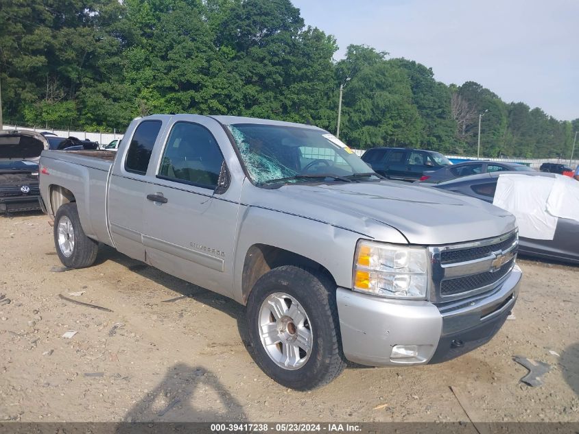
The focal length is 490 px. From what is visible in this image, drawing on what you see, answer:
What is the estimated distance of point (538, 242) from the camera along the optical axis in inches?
286

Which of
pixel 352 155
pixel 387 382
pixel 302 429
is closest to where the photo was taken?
pixel 302 429

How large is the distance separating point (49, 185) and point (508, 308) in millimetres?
5621

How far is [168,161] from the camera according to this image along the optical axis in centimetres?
462

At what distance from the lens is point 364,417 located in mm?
3246

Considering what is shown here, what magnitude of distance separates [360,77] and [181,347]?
194ft

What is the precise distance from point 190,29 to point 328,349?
162 ft

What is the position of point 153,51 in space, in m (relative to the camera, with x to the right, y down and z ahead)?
(-13.55, -16.45, 48.87)

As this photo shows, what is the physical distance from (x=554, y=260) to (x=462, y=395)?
191 inches

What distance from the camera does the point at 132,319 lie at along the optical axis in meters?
4.72

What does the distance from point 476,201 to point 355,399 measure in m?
1.92

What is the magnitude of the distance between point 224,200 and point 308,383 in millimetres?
1531

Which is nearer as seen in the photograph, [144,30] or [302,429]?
[302,429]

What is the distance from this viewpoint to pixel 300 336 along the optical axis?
339 cm

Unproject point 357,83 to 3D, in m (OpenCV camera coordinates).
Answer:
(8.22, -16.03, 59.19)

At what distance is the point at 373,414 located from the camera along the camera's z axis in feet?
10.8

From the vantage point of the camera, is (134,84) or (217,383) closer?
(217,383)

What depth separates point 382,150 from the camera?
17487 millimetres

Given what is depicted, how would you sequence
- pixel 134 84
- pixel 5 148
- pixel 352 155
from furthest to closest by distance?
pixel 134 84
pixel 5 148
pixel 352 155

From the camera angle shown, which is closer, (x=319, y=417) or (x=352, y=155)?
(x=319, y=417)

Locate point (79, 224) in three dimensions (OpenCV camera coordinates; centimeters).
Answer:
(-253, 9, 590)

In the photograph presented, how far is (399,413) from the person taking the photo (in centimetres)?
332

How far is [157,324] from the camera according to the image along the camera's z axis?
4.62 m
